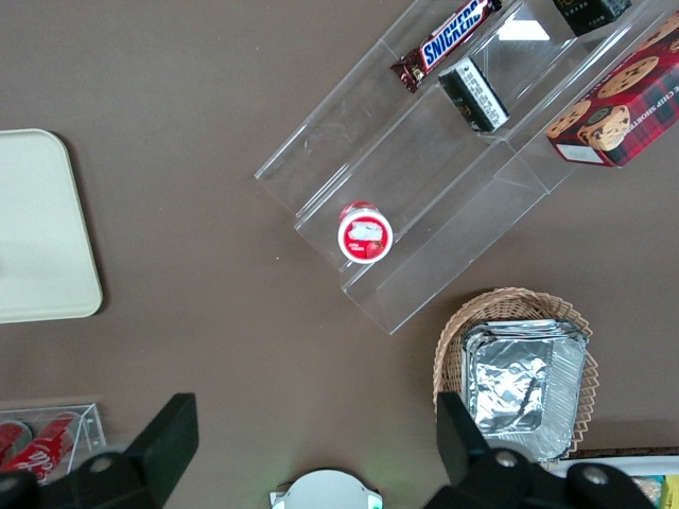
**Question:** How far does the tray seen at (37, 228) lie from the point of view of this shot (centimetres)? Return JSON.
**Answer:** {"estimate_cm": 56.7}

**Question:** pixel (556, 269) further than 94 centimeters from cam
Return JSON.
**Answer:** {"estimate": false}

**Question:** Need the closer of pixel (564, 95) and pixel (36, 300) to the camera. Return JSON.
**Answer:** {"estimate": "pixel (564, 95)"}

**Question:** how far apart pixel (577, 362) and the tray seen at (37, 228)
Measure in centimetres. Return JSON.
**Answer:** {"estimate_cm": 77.1}

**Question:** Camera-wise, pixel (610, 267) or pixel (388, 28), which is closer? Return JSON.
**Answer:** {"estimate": "pixel (388, 28)"}

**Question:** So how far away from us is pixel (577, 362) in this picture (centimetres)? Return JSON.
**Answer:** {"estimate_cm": 55.4}

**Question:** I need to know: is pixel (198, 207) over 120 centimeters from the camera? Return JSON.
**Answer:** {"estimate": false}

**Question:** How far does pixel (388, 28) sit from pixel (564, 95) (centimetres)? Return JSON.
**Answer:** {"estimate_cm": 23.5}

